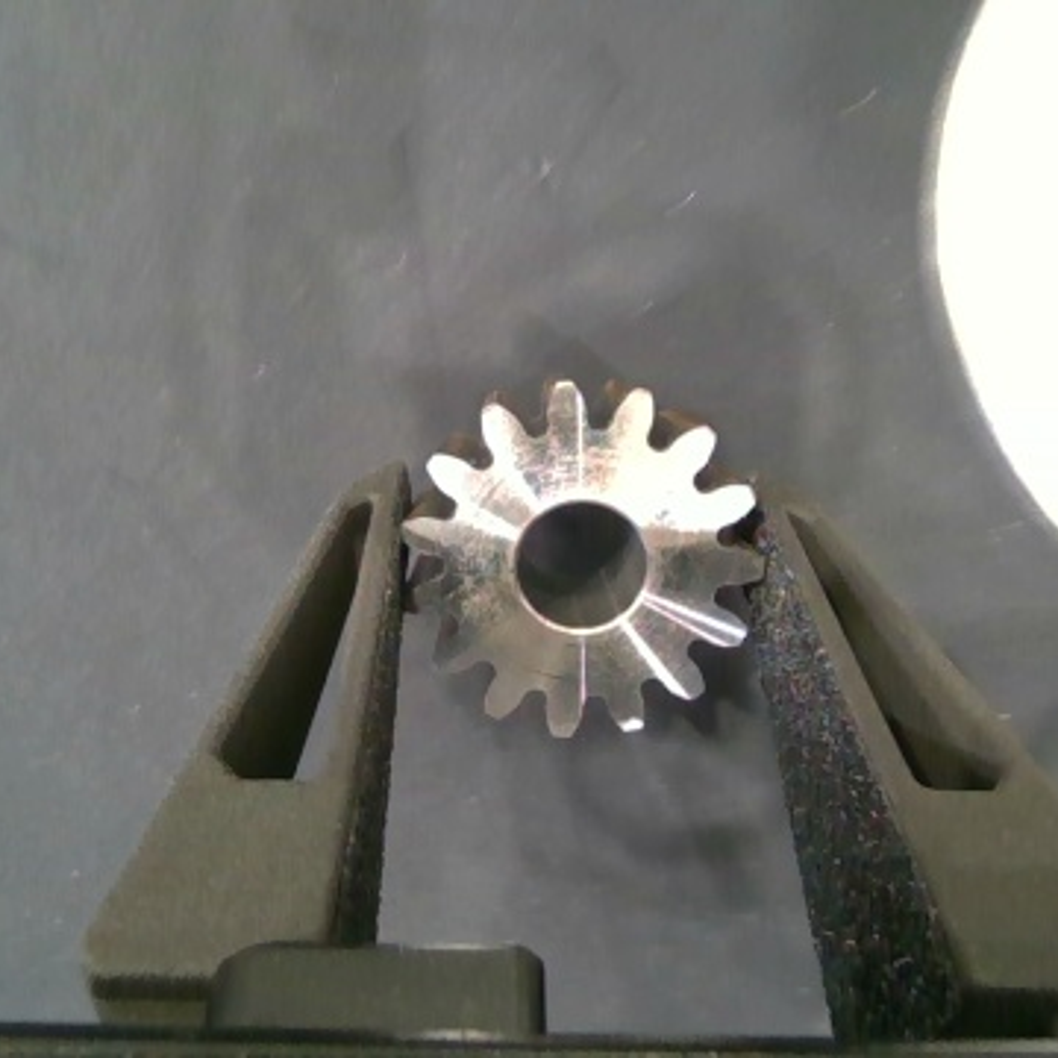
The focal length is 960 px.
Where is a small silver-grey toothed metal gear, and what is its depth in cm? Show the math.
Location: (556, 489)
Opposite edges: (550, 387), (628, 731)
Span in pixels = sqrt((628 - 550)^2 + (731 - 387)^2) = 353 px
True span: about 4.6 cm
Distance = focal length * true span / span in pixels = 960 * 4.6 / 353 = 12.5 cm
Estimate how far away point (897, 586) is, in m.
0.151
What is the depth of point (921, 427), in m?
0.147
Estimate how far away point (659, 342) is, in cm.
14.6
